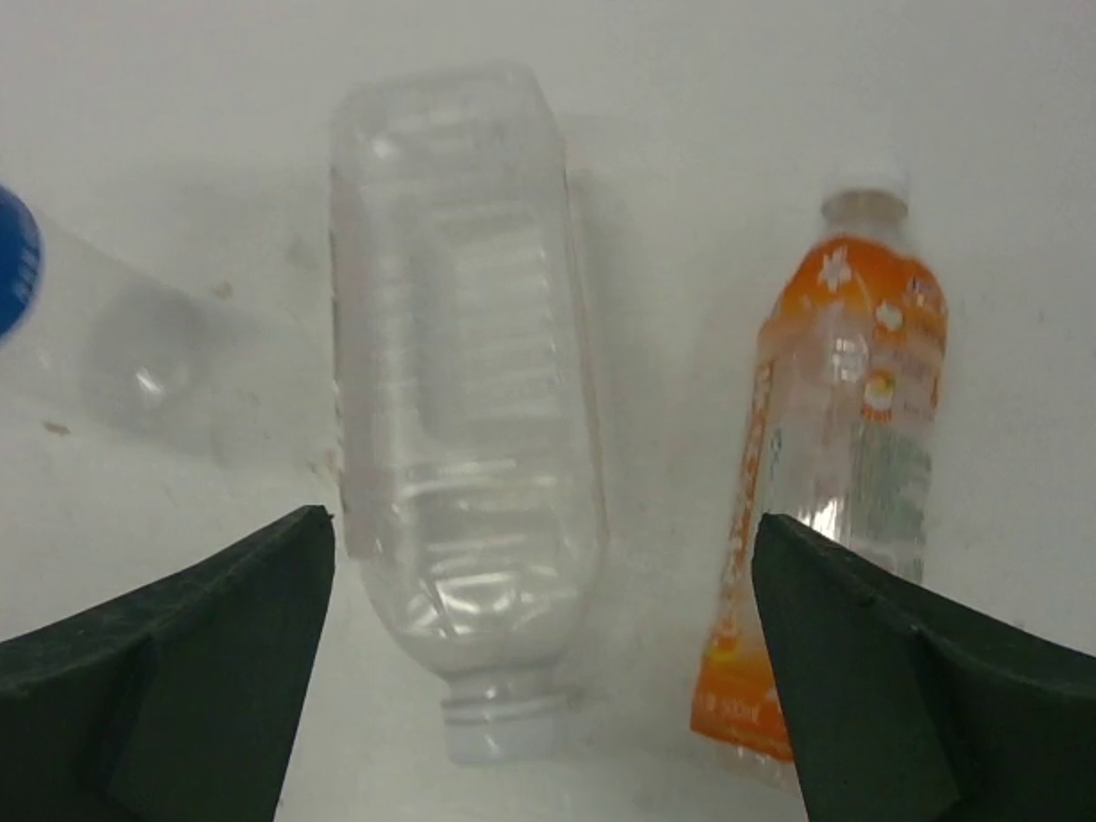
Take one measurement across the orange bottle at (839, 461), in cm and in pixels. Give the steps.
Actual size ~ 5.9 cm
Edge pixels: (746, 445), (931, 478)
Size in pixels = sqrt((931 - 746)**2 + (478 - 445)**2) = 188 px
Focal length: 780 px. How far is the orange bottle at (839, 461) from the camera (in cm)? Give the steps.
Depth = focal length * actual size / size in pixels = 780 * 5.9 / 188 = 24.5 cm
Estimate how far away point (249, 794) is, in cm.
10.9
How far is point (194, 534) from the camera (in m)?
0.32
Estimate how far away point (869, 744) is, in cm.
9.6
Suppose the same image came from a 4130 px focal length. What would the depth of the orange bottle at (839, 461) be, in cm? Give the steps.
Depth = focal length * actual size / size in pixels = 4130 * 5.9 / 188 = 129.6 cm
